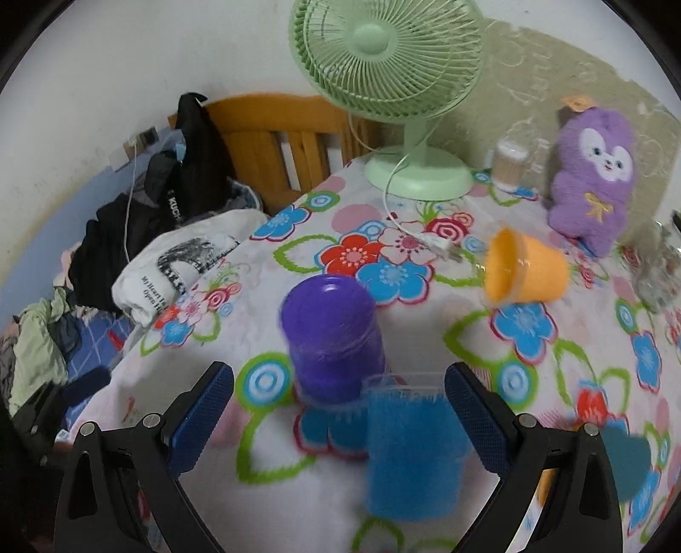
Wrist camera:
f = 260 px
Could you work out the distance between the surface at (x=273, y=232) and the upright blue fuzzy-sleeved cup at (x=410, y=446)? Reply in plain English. Straight line: 11.1 in.
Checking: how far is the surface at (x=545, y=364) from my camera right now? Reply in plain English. That's 6.7 in.
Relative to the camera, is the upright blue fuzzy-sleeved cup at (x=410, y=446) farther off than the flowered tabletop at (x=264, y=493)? nope
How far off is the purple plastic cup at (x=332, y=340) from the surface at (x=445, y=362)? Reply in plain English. That's roughly 4.4 in.
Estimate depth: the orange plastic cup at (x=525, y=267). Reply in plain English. Maybe 6.5 in.
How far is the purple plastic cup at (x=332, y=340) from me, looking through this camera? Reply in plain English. 5.1 in or so.
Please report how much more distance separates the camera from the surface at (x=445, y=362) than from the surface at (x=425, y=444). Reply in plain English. The gap is 3.2 in.
